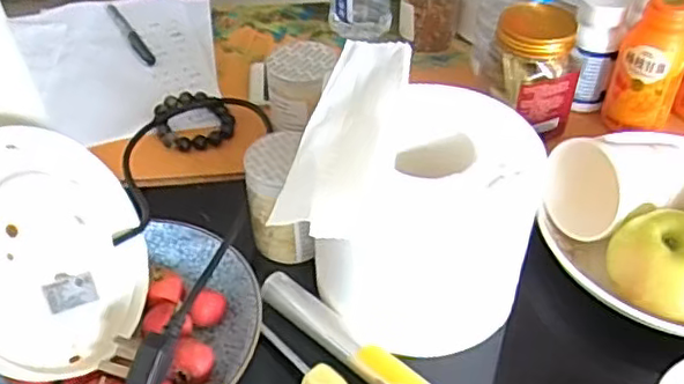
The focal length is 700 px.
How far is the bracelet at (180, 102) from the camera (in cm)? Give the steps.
Endpoints: (154, 116), (233, 116)
Physical span ~ 7.3 cm
Apparent span = 233 - 154 = 79 px
Depth = focal length * physical span / apparent span = 700 * 7.3 / 79 = 64.7 cm
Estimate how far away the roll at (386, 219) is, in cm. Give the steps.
Endpoints: (462, 87), (358, 342)
Physical span ~ 18.7 cm
Apparent span = sqrt((462 - 358)**2 + (342 - 87)**2) = 275 px
Depth = focal length * physical span / apparent span = 700 * 18.7 / 275 = 47.6 cm
